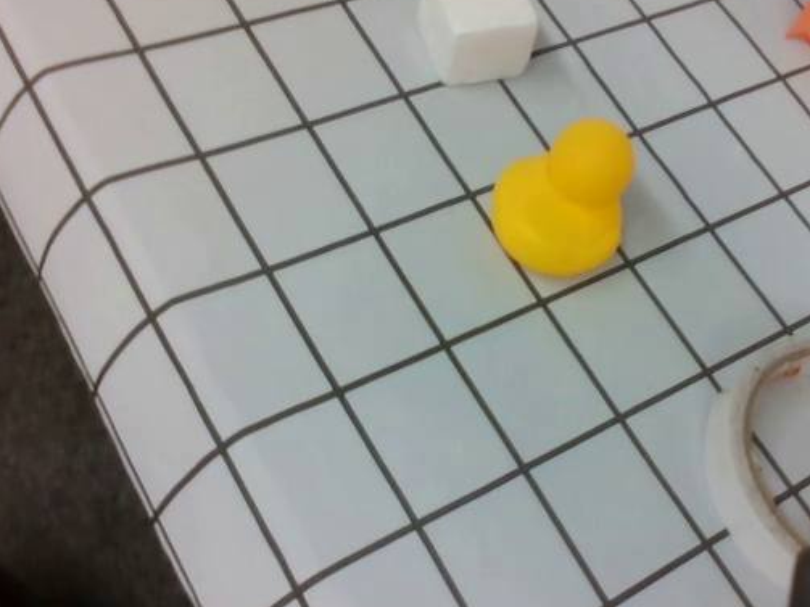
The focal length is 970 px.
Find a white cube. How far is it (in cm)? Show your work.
Location: (479, 18)
Edges: (419, 27), (536, 18)
Size in the image = √((536 - 419)² + (27 - 18)²) = 117 px
Physical size ≈ 4.7 cm
Distance = focal length × physical size / size in the image = 970 × 4.7 / 117 = 39.0 cm
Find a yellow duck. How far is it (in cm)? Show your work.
Location: (557, 214)
Edges: (504, 248), (633, 163)
Size in the image = √((633 - 504)² + (248 - 163)²) = 154 px
Physical size ≈ 5.2 cm
Distance = focal length × physical size / size in the image = 970 × 5.2 / 154 = 32.8 cm
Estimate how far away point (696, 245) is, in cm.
36.4
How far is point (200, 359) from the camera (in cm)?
30.4
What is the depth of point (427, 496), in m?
0.296
